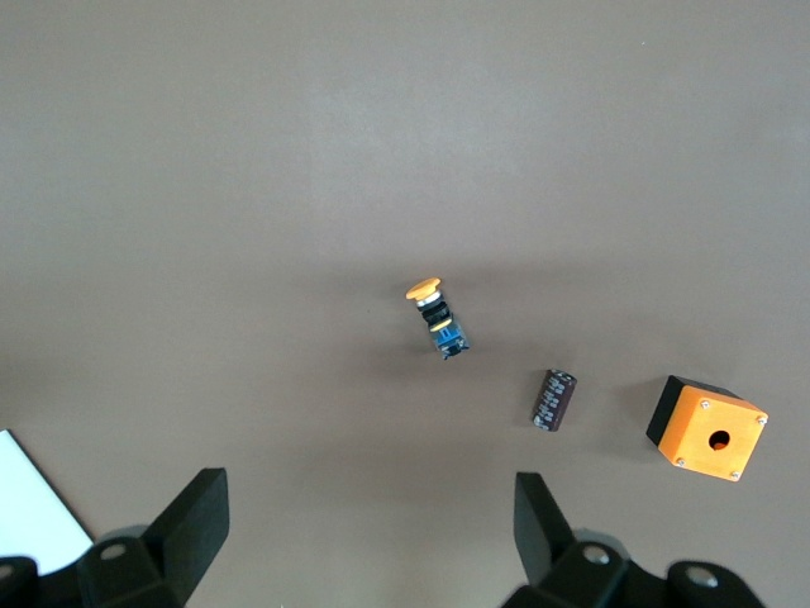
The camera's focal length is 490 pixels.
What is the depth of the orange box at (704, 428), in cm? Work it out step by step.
Physical span ≈ 8.8 cm
Opposite edges: (687, 470), (721, 390)
Span in the image = √((721 - 687)² + (470 - 390)²) = 87 px
Depth = focal length × physical span / span in the image = 490 × 8.8 / 87 = 49.6 cm
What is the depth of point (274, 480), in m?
0.579
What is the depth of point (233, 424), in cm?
56.4
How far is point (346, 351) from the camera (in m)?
0.538
